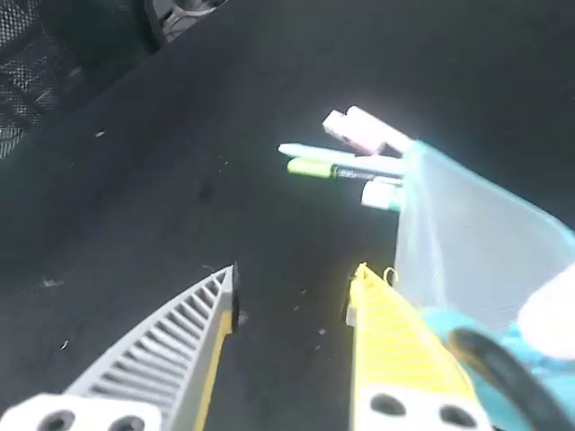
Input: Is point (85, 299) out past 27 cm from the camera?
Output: Yep
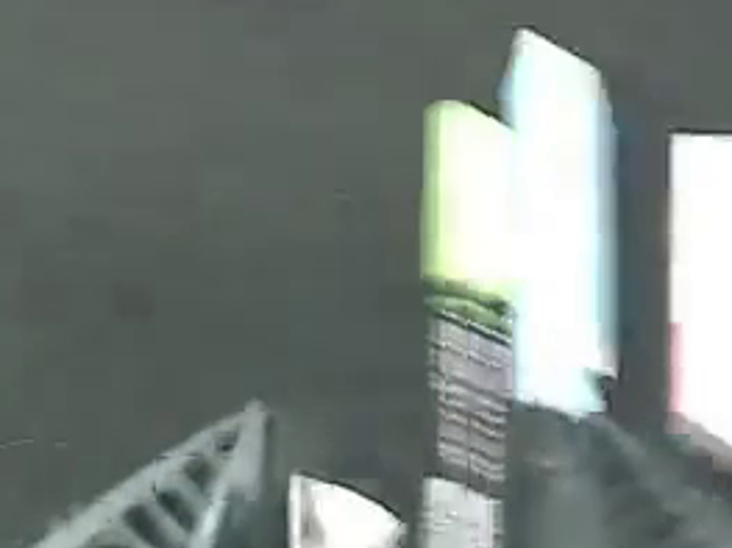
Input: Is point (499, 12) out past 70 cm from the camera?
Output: Nope
